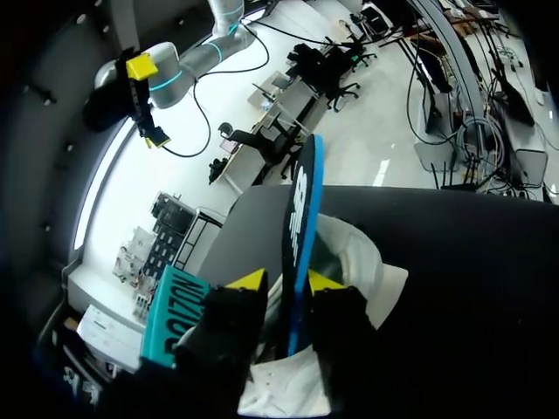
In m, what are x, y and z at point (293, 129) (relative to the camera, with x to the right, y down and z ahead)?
(0.127, -0.900, 2.048)

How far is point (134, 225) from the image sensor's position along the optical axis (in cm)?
247.6

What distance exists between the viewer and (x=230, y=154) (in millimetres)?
2878

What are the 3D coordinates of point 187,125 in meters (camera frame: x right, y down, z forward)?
(-1.625, -1.379, 2.636)

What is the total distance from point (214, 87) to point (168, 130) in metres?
1.14

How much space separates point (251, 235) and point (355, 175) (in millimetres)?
1219

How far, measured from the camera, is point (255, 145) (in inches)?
76.98

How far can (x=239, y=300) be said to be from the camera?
7.8 centimetres

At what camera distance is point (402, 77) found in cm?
151.3

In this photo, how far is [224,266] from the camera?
0.53 meters

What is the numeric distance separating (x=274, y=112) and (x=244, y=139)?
111.0 centimetres

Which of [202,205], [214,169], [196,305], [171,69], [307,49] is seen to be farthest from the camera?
[202,205]

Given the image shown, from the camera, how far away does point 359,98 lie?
209.5cm

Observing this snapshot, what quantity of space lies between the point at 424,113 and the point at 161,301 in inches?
50.26

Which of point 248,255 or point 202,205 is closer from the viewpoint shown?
point 248,255

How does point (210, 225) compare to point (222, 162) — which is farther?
point (210, 225)

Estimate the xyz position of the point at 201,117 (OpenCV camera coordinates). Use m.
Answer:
(-1.402, -1.531, 2.707)

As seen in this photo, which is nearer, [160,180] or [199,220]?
[160,180]

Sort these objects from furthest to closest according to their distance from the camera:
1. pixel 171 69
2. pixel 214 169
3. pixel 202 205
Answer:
1. pixel 202 205
2. pixel 214 169
3. pixel 171 69

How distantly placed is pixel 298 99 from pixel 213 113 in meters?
1.71

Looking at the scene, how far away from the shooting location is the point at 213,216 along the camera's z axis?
3.09m

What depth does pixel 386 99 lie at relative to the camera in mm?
1580

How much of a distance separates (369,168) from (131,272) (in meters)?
4.16
